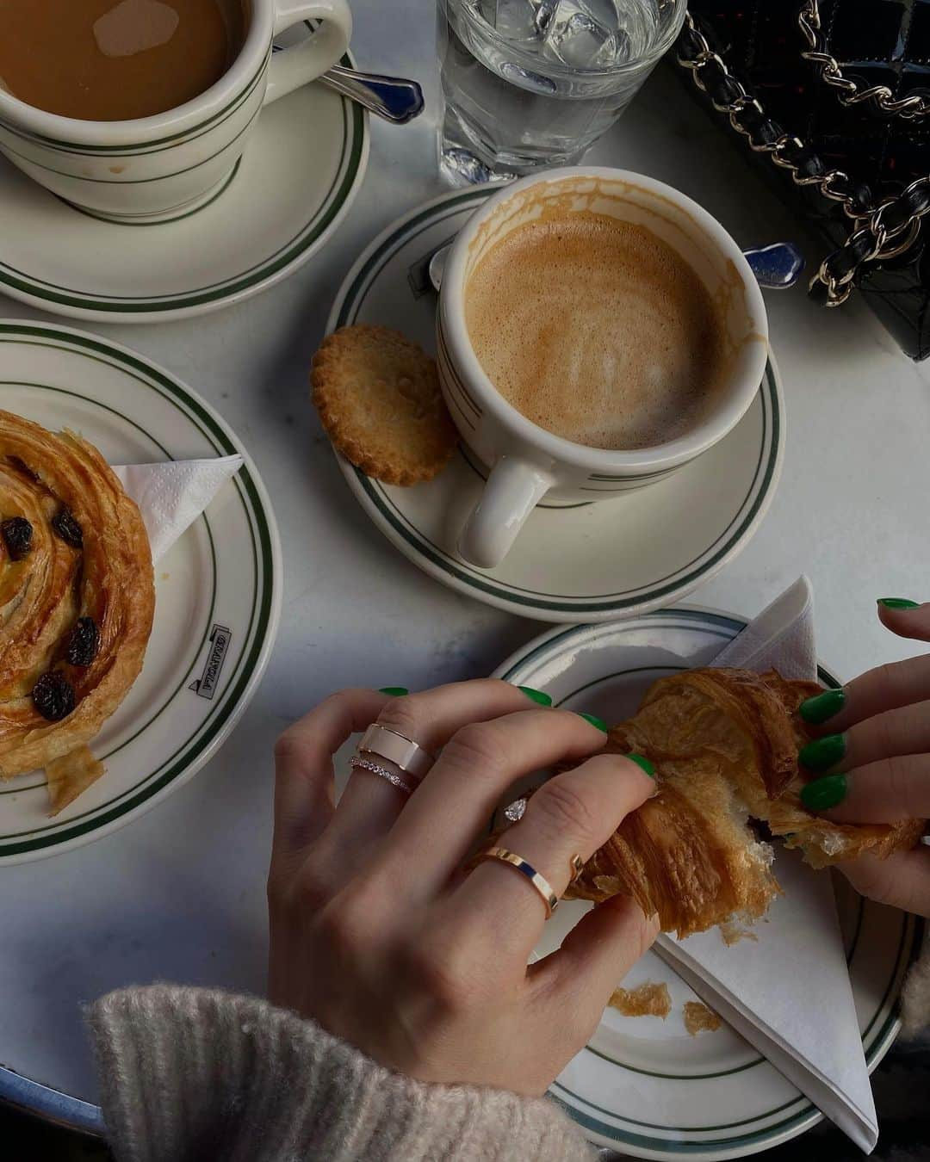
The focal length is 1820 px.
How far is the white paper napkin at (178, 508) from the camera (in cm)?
53.8
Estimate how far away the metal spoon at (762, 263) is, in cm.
59.4
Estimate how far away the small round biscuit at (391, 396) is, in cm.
55.6
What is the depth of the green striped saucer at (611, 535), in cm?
56.3
